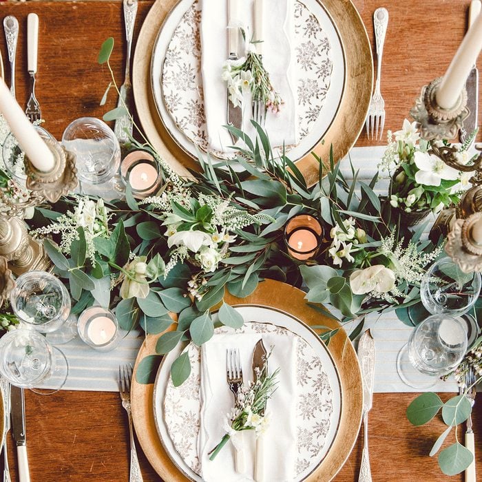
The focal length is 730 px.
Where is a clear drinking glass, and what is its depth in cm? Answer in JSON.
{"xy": [452, 293], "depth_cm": 98.3}
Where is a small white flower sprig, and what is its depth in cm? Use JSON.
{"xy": [250, 407], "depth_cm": 100.0}
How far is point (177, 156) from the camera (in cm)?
106.9
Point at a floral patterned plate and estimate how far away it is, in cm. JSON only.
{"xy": [308, 396], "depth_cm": 101.9}
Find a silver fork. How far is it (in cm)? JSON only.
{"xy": [377, 99], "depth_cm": 106.4}
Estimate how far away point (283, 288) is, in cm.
102.8
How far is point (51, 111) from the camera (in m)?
1.11
